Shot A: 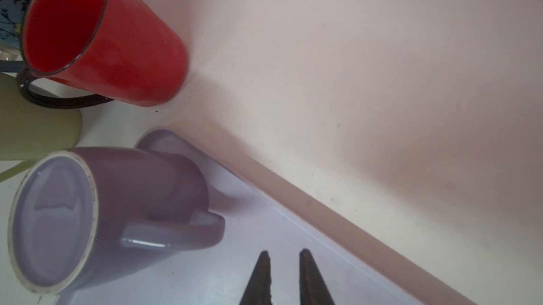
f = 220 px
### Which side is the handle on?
left

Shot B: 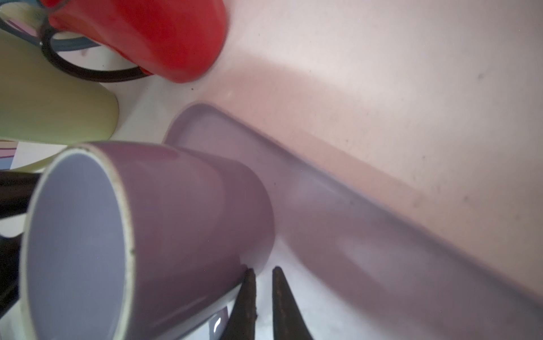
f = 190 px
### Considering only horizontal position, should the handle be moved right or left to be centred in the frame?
right

